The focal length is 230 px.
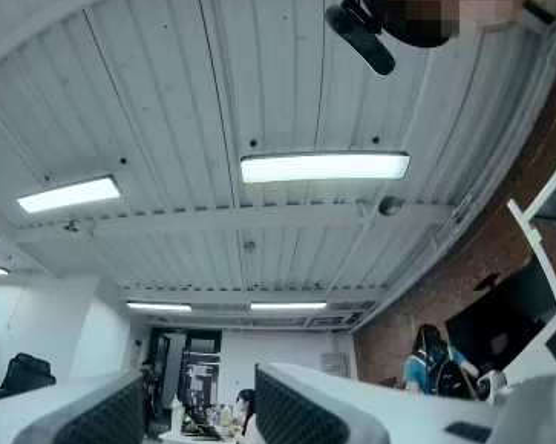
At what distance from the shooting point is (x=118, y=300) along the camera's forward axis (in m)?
3.49

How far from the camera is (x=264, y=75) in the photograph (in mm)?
1523

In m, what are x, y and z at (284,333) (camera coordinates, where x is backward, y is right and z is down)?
(-4.700, 0.222, 2.345)

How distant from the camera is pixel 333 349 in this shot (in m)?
4.65

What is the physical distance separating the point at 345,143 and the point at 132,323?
15.684 feet

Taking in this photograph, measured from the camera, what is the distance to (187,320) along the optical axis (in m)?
4.40

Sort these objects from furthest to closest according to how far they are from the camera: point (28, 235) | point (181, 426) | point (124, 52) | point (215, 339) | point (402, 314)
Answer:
1. point (215, 339)
2. point (402, 314)
3. point (28, 235)
4. point (181, 426)
5. point (124, 52)

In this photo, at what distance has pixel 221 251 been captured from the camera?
9.924 ft

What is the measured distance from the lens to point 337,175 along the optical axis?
177.5cm

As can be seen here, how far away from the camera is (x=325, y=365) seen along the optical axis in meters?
4.41

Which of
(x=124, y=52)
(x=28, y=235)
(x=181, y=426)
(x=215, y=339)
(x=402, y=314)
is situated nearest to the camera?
(x=124, y=52)

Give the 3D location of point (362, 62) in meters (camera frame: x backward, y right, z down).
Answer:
(-1.525, 0.635, -1.099)

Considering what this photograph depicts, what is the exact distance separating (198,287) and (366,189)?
302.0cm

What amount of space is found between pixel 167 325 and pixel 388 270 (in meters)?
4.47

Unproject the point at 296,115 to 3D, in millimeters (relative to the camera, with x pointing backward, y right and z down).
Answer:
(-1783, 166, -812)

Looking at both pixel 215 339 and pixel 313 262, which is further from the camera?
pixel 215 339

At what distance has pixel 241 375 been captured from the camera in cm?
393.9

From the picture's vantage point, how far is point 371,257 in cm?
348.1

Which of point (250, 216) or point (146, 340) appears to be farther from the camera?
point (146, 340)

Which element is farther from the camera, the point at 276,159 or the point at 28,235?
the point at 28,235

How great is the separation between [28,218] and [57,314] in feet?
5.58

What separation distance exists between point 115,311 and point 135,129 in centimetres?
351.0

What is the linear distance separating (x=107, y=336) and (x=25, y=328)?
1517 mm
